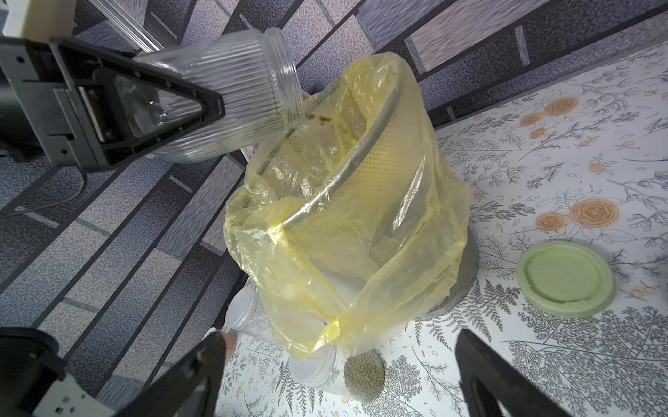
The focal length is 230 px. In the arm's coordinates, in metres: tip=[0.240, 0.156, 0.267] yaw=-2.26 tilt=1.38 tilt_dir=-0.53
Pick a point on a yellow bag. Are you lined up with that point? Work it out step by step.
Yellow bag: at (361, 235)
Where the gripper would land if lowered vertically: below the image
Offset right in the image ≈ -0.008 m
Offset up in the image ≈ 0.090 m
Image right, in the arm's axes = (cos(yaw), sin(yaw)) = (cos(-2.26), sin(-2.26)) = (-0.636, -0.772)
Image up, in the arm's axes = (-sin(yaw), cos(yaw)) = (0.772, -0.636)
Move = offset right × image right + offset up × image up = -0.008 × (-0.636, -0.772) + 0.090 × (0.772, -0.636) = (0.075, -0.051) m
Target = tip + move = (0.240, 0.156) + (0.075, -0.051) = (0.315, 0.105) m
Length of the move = √(0.075² + (-0.051)²) = 0.091 m
Lined up (within 0.02 m)? 0.091 ≥ 0.02, so no
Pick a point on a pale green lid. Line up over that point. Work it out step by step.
Pale green lid: at (565, 278)
Where the gripper would land if lowered vertically: below the image
Offset right in the image ≈ 0.120 m
Offset up in the image ≈ 0.113 m
Image right, in the arm's axes = (cos(yaw), sin(yaw)) = (cos(-2.26), sin(-2.26)) = (-0.636, -0.772)
Image up, in the arm's axes = (-sin(yaw), cos(yaw)) = (0.772, -0.636)
Move = offset right × image right + offset up × image up = 0.120 × (-0.636, -0.772) + 0.113 × (0.772, -0.636) = (0.011, -0.165) m
Target = tip + move = (0.240, 0.156) + (0.011, -0.165) = (0.251, -0.009) m
Length of the move = √(0.011² + (-0.165)²) = 0.165 m
Already lined up (within 0.02 m)? 0.165 ≥ 0.02, so no
